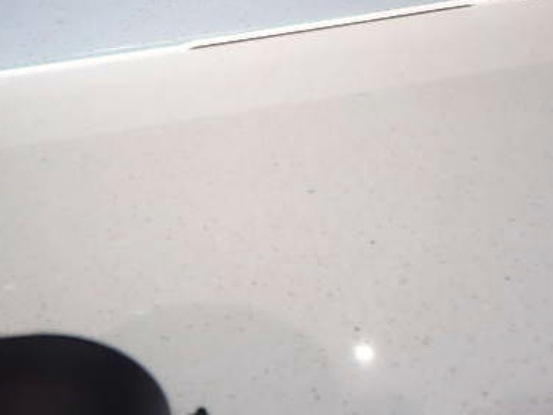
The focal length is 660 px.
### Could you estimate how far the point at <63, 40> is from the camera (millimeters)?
415

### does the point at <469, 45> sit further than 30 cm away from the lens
yes

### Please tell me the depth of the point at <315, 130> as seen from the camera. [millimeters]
332

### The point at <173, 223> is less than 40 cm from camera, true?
yes

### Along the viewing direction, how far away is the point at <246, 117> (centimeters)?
34.9

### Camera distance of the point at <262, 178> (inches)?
11.7

